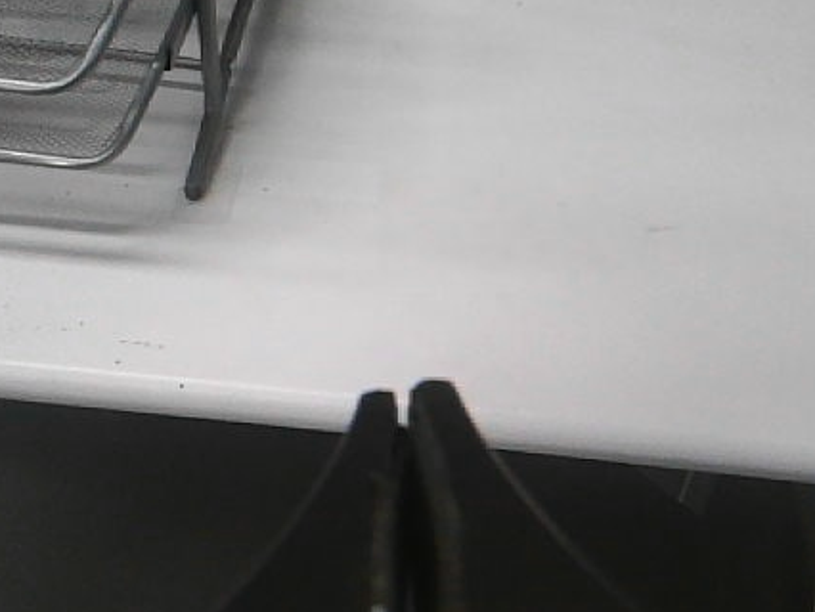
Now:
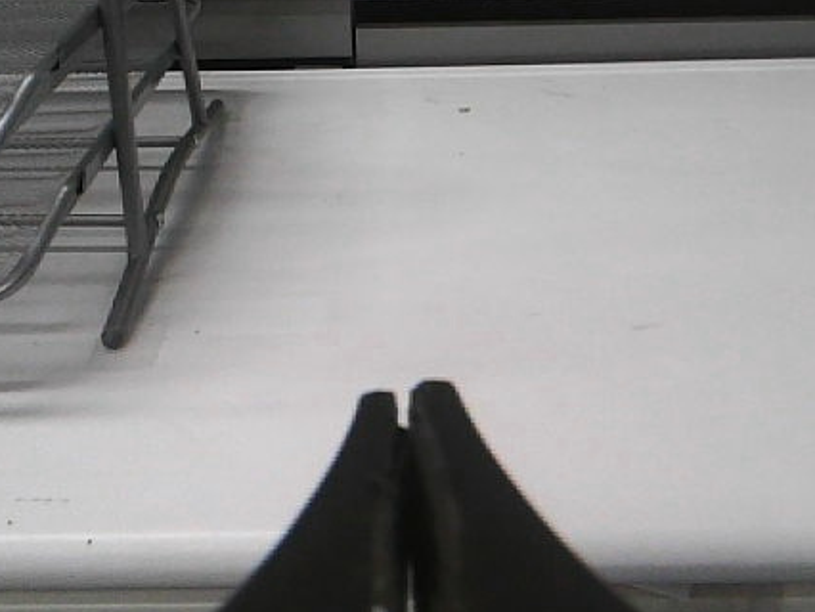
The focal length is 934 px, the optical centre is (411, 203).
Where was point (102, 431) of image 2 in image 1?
[187, 283]
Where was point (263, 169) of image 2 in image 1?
[326, 2]
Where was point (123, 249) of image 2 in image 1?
[198, 91]
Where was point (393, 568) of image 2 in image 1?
on the gripper
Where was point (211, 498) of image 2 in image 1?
[278, 358]
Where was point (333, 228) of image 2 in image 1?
[390, 84]
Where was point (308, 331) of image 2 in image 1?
[363, 200]
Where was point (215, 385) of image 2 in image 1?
[281, 247]
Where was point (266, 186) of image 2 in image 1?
[329, 24]
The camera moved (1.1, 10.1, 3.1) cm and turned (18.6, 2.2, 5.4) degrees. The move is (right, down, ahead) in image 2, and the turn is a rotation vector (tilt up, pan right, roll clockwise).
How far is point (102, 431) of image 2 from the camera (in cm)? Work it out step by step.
Match in image 1: (187, 283)
Lens distortion: small
Without the rotation = (187, 283) rotated by (-18.6, -2.2, -5.4) degrees = (151, 637)
Parallax in y = 637 - 431 = 206 px
Pixels from centre = 637 - 203 = 434 px
Depth = (focal length * move down - pixels from centre * move ahead) / parallax = (934 * 10.1 - 434 * 3.1) / 206 = (9433.4 - 1345.4) / 206 = 8088 / 206 = 39.3 cm
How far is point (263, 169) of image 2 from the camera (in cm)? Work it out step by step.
Match in image 1: (326, 2)
Lens distortion: small
Without the rotation = (326, 2) rotated by (-18.6, -2.2, -5.4) degrees = (287, 319)
Parallax in y = 319 - 169 = 150 px
Pixels from centre = 319 - 203 = 116 px
Depth = (focal length * move down - pixels from centre * move ahead) / parallax = (934 * 10.1 - 116 * 3.1) / 150 = (9433.4 - 359.6) / 150 = 9073.8 / 150 = 60.5 cm
